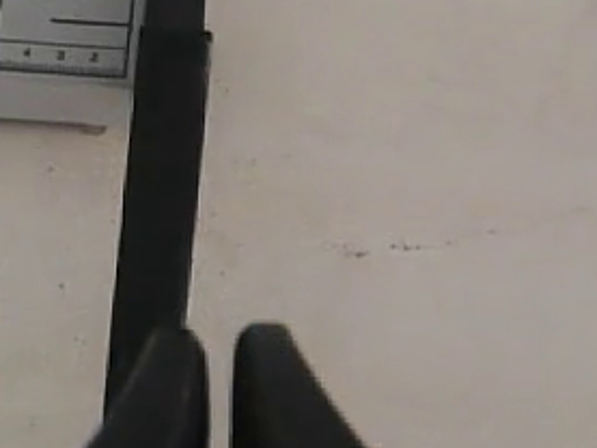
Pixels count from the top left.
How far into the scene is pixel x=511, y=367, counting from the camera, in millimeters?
Roughly 335 millimeters from the viewpoint.

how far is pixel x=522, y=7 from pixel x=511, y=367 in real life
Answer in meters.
Around 0.13 meters, point to point.

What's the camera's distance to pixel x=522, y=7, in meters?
I'd say 0.38 meters.

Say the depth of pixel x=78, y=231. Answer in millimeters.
334 millimeters from the camera.

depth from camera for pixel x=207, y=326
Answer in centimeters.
I'd say 33 centimeters.

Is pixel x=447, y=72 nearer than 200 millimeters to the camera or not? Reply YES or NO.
NO

